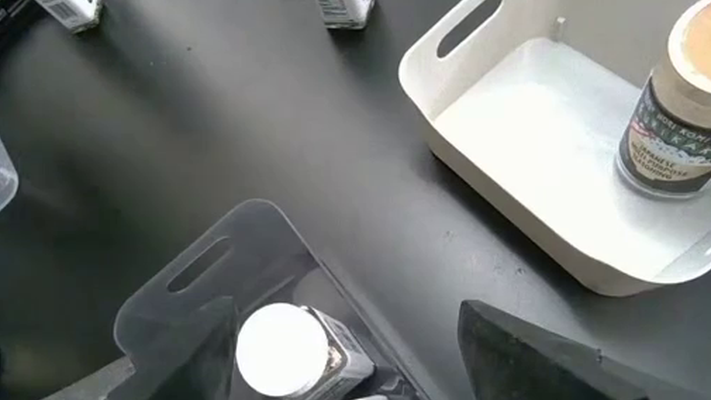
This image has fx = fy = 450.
the white-lidded spice jar at (687, 137) offset from the jaw tips along pointing direction (millimeters) = 123
wrist cam up-down from the gripper's centerline to the white-lidded spice jar at (687, 137) (millimeters; count down as positive) = -25
left/right shift for the white-lidded spice jar at (687, 137) (millimeters; count right as positive) = 172
